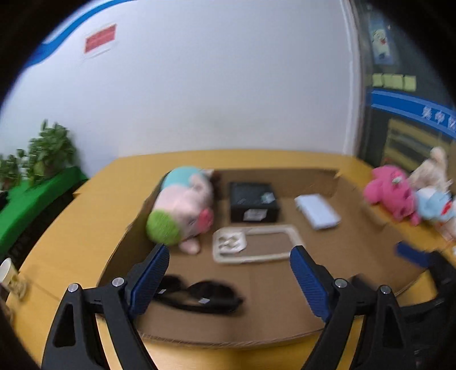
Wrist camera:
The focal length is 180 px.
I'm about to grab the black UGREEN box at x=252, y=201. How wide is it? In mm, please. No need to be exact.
97
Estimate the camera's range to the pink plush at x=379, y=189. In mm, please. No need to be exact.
398
